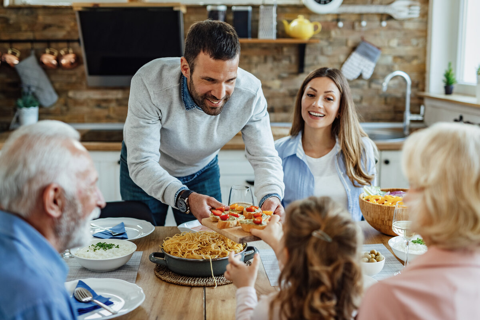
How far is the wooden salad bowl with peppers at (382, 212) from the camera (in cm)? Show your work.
Edge pixels: (360, 193), (397, 235)
Actual span ~ 24.2 cm
Apparent span = sqrt((397 - 360)**2 + (235 - 193)**2) = 56 px
Focal length ~ 450 px
Depth = focal length * actual span / apparent span = 450 * 24.2 / 56 = 194.5 cm
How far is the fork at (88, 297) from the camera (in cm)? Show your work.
Edge pixels: (75, 288), (115, 314)
Actual span ~ 14.3 cm
Apparent span = sqrt((115 - 75)**2 + (314 - 288)**2) = 48 px
Depth = focal length * actual span / apparent span = 450 * 14.3 / 48 = 134.1 cm
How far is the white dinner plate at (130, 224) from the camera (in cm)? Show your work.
Edge pixels: (90, 222), (152, 232)
Actual span ~ 28.9 cm
Apparent span = sqrt((152 - 90)**2 + (232 - 222)**2) = 63 px
Depth = focal length * actual span / apparent span = 450 * 28.9 / 63 = 206.4 cm
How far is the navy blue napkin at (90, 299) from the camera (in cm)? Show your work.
Edge pixels: (75, 302), (113, 303)
Actual span ~ 11.4 cm
Apparent span = sqrt((113 - 75)**2 + (303 - 302)**2) = 38 px
Depth = focal length * actual span / apparent span = 450 * 11.4 / 38 = 135.0 cm
